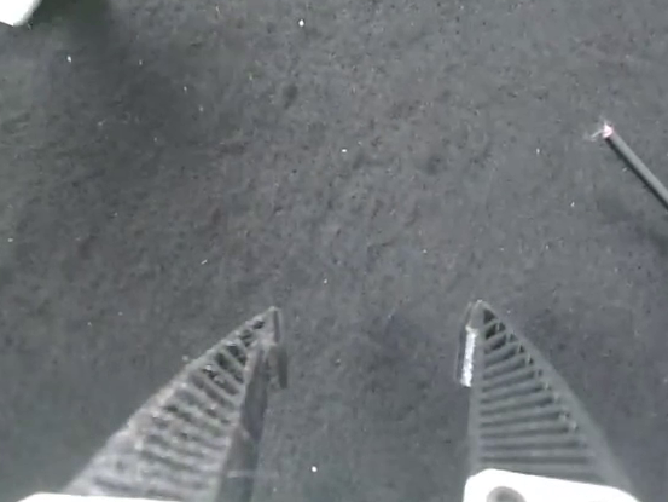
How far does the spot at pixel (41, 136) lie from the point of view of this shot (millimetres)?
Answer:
172
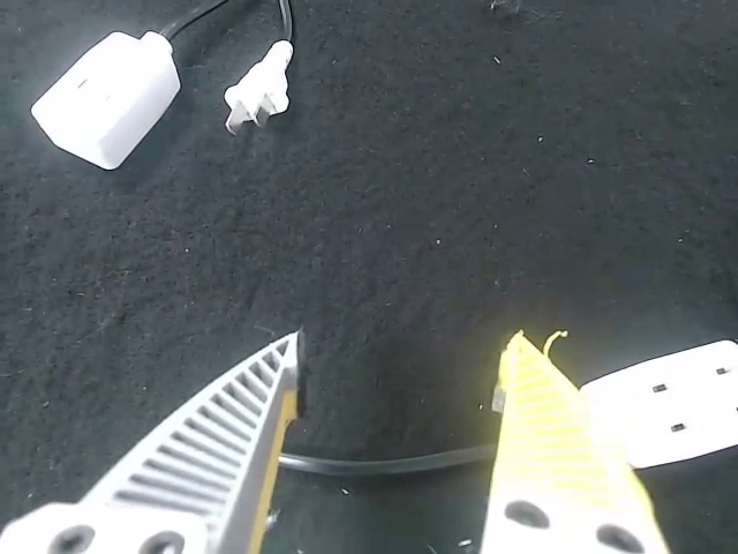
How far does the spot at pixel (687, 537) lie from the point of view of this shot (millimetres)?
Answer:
160
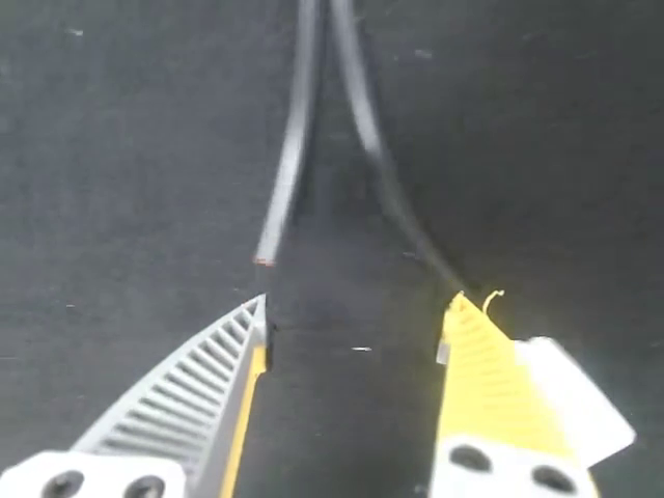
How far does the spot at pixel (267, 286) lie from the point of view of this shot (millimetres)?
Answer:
160
